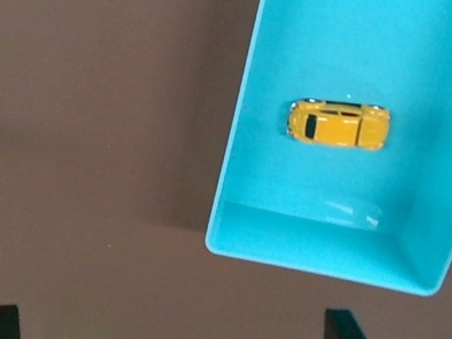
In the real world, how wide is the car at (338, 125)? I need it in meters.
Close to 0.045 meters.
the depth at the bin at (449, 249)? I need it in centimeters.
About 49.7 centimeters from the camera.
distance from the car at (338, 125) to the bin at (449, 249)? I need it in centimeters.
I get 16.0 centimeters.
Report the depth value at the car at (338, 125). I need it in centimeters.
It's about 53.1 centimeters away.
